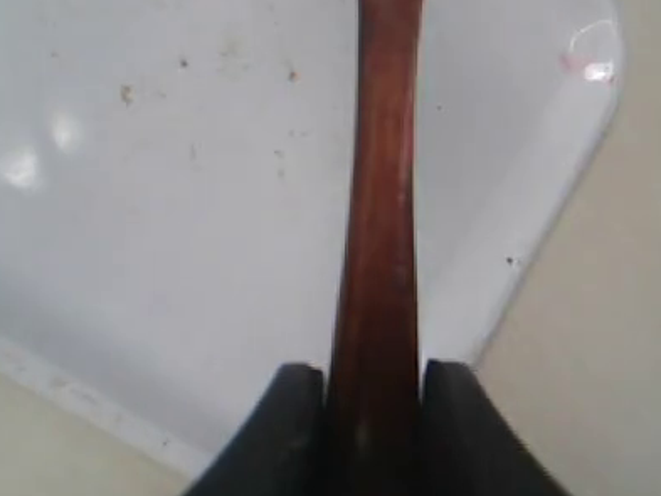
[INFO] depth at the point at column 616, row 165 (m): 0.29
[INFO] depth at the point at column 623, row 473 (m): 0.31
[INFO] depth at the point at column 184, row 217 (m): 0.20
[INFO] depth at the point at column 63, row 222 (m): 0.19
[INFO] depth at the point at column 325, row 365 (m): 0.23
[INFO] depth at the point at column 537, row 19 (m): 0.26
